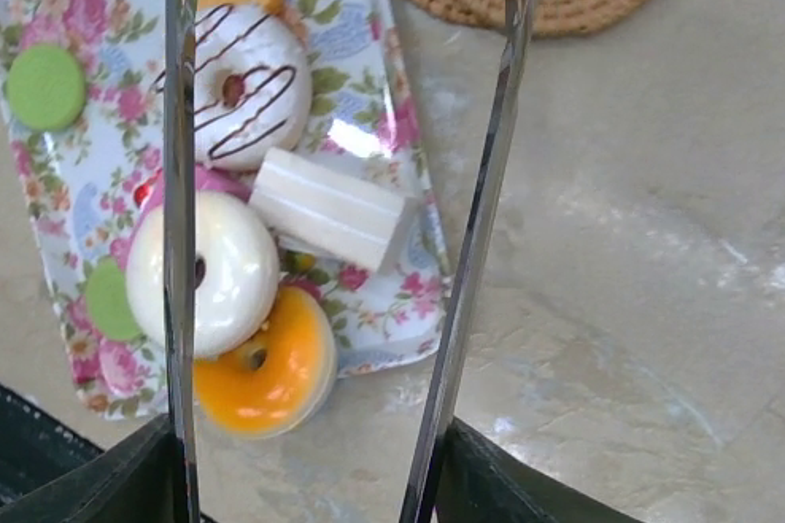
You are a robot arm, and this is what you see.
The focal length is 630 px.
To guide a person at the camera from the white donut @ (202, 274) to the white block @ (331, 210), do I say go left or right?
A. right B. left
A

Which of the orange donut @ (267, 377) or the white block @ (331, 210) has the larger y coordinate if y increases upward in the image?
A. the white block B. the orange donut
A

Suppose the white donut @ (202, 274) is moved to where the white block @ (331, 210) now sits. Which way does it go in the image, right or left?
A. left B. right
B

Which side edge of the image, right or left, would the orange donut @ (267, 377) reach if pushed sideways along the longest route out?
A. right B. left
A

